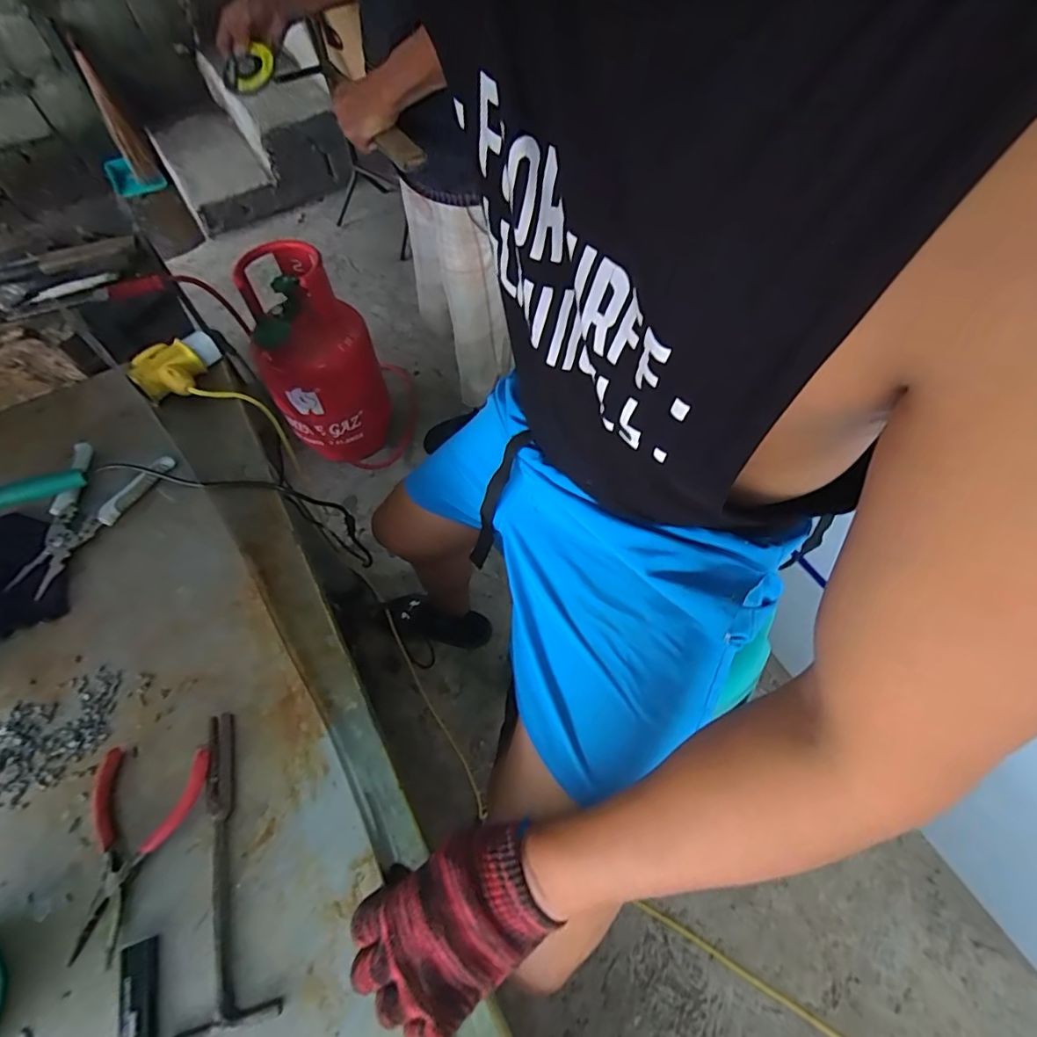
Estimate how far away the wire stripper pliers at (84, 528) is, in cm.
59.3
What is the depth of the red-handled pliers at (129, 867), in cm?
42.5
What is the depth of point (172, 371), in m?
0.67
